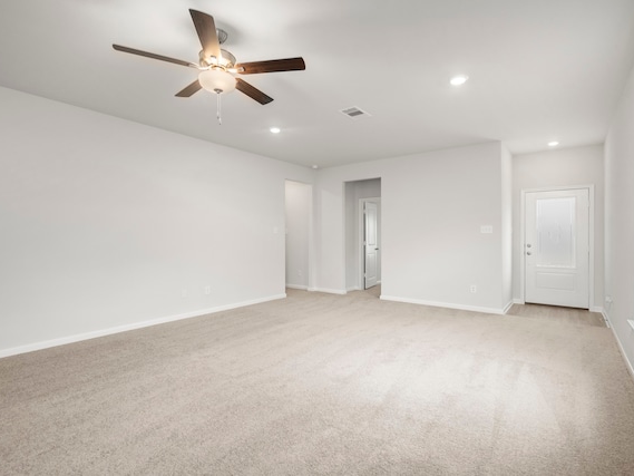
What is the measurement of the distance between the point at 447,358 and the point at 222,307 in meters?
3.61

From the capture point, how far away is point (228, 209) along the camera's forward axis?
5.52 m

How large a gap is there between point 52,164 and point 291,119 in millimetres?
2772

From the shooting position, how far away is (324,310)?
5.36 m

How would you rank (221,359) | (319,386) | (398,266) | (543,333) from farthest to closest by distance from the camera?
(398,266), (543,333), (221,359), (319,386)

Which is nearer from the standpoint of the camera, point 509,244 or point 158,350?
point 158,350

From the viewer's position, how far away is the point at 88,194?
3.94m

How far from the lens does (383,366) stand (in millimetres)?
3030

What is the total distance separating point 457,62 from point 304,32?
136 cm

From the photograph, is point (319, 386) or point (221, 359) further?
point (221, 359)

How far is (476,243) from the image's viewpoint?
17.2ft

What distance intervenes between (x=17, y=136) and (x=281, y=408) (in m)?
3.87

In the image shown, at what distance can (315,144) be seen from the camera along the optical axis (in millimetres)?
5283

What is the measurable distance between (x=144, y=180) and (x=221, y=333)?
7.66 feet

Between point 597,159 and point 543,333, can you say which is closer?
point 543,333

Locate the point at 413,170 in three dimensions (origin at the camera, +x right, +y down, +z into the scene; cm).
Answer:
(179, -125, 588)

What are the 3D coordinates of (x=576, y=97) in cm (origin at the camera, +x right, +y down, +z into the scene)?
(282, -152, 344)

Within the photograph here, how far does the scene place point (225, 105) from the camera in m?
3.73

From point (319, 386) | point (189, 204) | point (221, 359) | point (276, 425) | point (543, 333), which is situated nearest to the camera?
point (276, 425)

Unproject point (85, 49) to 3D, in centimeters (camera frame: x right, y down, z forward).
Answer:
(-188, -153, 266)

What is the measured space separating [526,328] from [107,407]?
186 inches

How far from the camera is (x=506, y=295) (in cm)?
535

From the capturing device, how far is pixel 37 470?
68.4 inches
